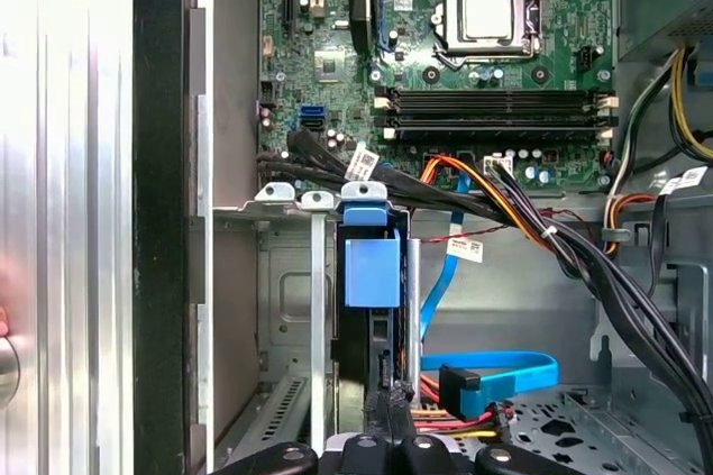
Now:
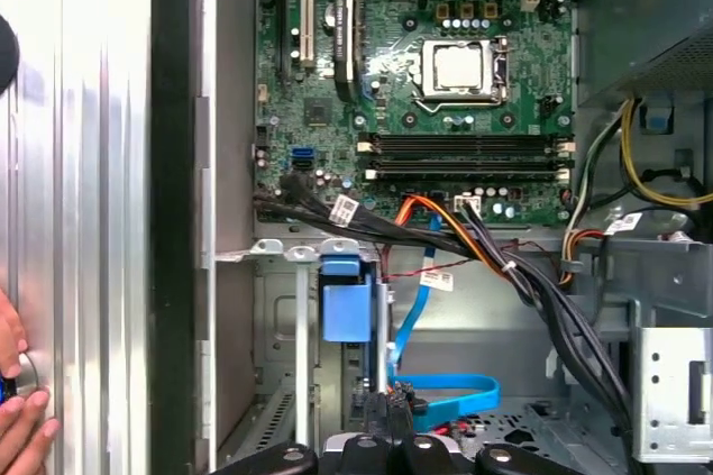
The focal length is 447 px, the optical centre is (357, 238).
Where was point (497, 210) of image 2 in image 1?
[530, 175]
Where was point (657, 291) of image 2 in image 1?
out of view
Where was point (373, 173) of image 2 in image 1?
[391, 132]
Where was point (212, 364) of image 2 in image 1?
[210, 332]
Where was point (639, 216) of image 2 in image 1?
[704, 169]
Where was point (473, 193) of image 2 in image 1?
[504, 155]
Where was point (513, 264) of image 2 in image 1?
[554, 229]
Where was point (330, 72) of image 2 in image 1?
[343, 22]
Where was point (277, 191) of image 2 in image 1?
[284, 154]
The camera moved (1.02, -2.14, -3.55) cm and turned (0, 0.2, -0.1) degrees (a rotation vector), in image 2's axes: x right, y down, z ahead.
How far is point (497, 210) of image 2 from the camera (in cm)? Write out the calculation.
Same point in image 1: (530, 175)
Lens distortion: small
Without the rotation = (530, 175) rotated by (0, -0.2, 0.1) degrees = (528, 175)
Disparity in y = 175 − 210 = -35 px
Pixels from centre = 175 − 238 = -63 px
Depth = (focal length × move down − pixels from centre × move ahead) ÷ disparity = (447 × (-2.14) − (-63) × (-3.55)) ÷ (-35) = (-956.58 − 223.65) ÷ (-35) = -1180.23 ÷ (-35) = 33.7 cm
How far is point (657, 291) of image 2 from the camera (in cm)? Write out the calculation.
Same point in image 1: out of view, so can't triangulate
Estimated depth ≈ 23.7 cm
